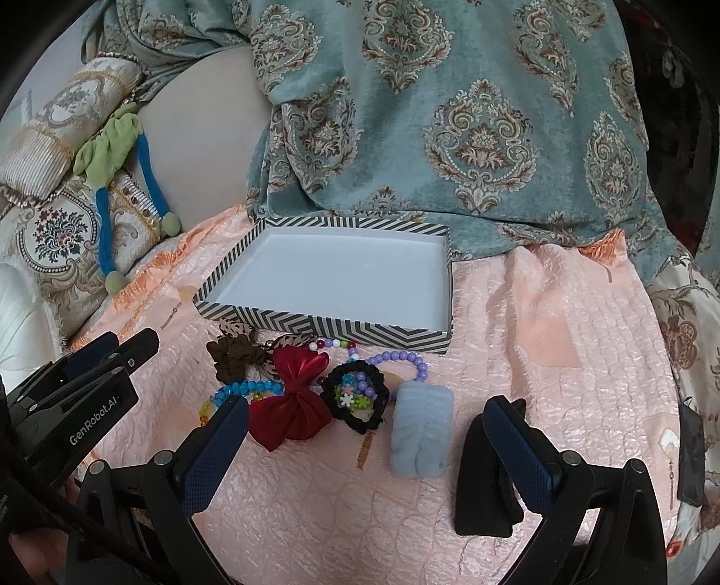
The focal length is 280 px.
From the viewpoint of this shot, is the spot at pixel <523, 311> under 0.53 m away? Yes
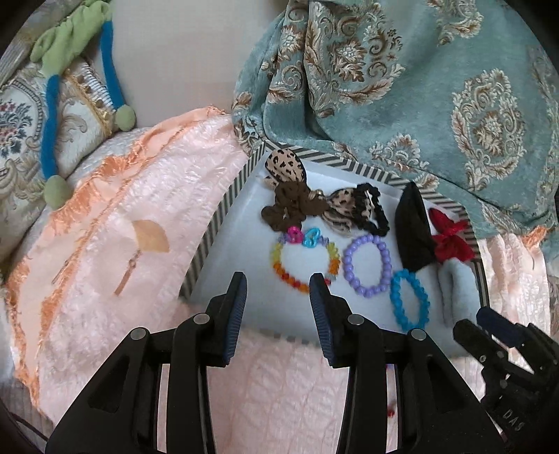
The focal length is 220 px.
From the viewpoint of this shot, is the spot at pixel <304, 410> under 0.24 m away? Yes
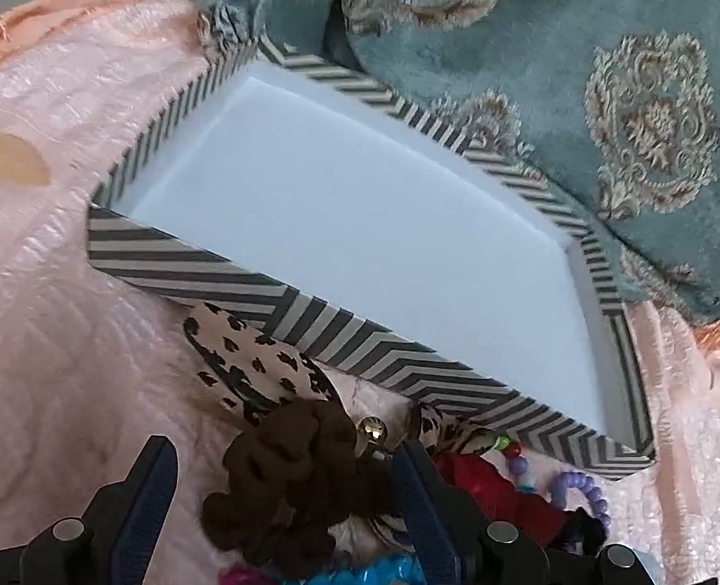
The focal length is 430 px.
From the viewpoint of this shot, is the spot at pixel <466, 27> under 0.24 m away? No
